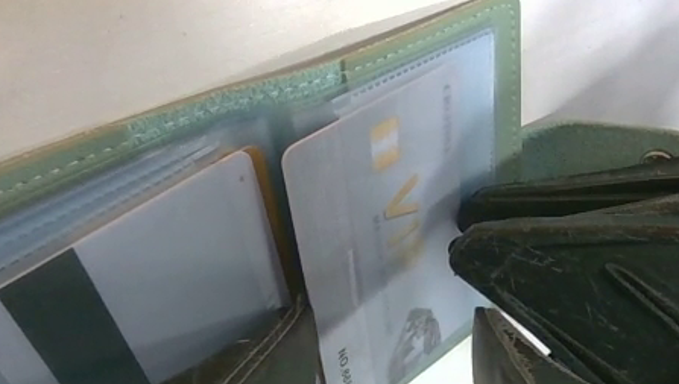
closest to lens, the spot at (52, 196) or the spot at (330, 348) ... The spot at (52, 196)
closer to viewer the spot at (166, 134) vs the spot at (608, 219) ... The spot at (166, 134)
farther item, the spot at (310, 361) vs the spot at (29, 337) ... The spot at (310, 361)
